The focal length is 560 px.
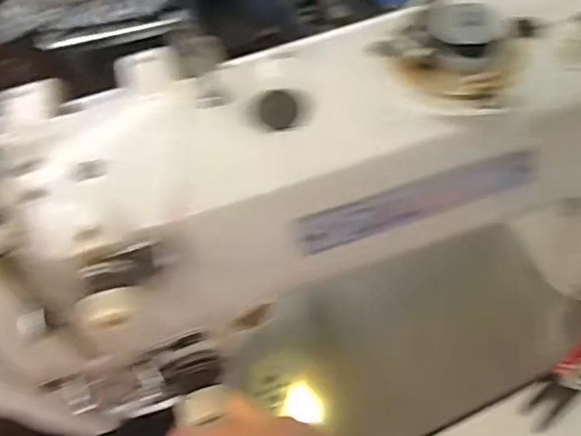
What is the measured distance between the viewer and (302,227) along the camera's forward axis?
0.228 meters

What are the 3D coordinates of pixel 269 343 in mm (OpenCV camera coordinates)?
(-10, 90, 419)

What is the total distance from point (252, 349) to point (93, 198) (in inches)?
8.67

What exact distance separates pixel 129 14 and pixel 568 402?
3.718ft

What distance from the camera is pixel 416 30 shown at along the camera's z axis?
21.8cm

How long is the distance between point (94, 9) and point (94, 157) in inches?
43.60

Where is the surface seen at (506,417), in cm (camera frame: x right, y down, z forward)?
(13.5, 12.6, 32.9)

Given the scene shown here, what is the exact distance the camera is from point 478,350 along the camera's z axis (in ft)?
1.602

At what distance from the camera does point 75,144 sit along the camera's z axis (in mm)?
236

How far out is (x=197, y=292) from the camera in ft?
0.782

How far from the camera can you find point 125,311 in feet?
0.665

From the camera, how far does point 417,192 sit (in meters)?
0.227

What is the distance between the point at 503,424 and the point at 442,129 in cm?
21.0

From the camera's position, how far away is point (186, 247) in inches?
8.58

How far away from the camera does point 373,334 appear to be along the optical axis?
1.415 feet

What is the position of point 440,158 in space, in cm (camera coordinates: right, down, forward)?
(6.1, -2.4, 21.9)

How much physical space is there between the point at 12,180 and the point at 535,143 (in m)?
0.199

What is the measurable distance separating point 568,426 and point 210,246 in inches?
10.12
